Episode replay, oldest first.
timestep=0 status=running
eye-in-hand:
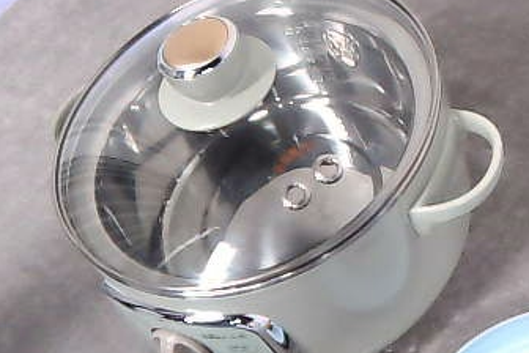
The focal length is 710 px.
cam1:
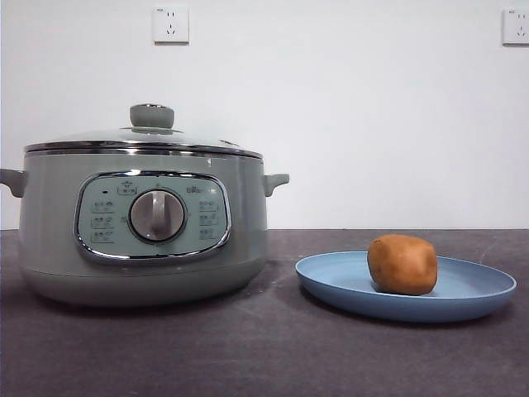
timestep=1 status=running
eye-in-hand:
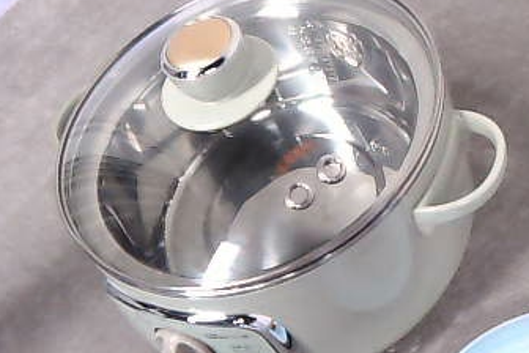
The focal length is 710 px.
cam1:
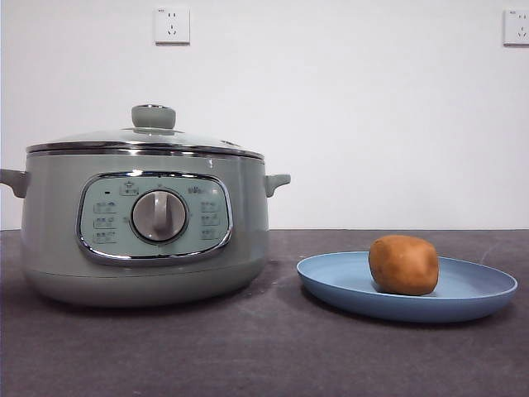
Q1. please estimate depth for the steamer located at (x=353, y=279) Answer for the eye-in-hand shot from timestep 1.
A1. Around 376 mm.

